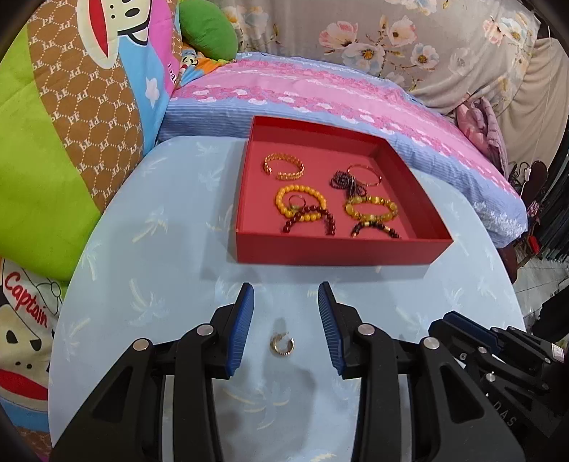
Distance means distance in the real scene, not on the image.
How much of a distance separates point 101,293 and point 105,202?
135 millimetres

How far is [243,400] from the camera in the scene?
130 mm

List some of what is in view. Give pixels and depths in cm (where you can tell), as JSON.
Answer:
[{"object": "blue table", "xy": [148, 248], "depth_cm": 19.7}, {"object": "gold ring", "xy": [283, 343]}, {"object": "cartoon monkey blanket", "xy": [64, 115]}]

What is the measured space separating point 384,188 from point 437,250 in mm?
148

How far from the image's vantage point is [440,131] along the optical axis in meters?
0.630

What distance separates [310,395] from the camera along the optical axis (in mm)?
139

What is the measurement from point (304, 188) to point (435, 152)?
408 mm

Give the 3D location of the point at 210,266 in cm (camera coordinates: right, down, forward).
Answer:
(-7.0, 3.4, 19.9)

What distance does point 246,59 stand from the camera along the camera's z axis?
2.384ft

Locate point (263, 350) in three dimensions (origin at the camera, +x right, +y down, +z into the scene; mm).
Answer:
(-16, 95, 160)

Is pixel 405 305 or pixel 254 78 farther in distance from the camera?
pixel 254 78

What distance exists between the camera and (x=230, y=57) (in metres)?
0.662

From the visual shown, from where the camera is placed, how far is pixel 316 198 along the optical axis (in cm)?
28.1

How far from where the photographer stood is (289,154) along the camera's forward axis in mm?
342

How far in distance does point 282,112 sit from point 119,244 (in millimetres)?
350

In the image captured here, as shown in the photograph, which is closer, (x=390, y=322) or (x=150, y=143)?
(x=390, y=322)

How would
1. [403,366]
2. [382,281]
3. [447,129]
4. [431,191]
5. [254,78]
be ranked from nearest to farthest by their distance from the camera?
[403,366] → [382,281] → [431,191] → [254,78] → [447,129]

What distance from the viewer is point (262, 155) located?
1.070 feet
